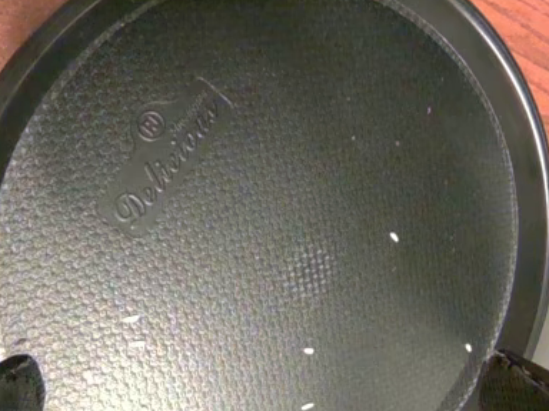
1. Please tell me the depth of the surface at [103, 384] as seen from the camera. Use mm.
~226 mm.
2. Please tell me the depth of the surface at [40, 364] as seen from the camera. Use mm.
~214 mm.
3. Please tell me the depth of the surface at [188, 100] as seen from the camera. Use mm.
~231 mm.
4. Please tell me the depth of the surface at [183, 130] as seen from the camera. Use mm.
~232 mm.
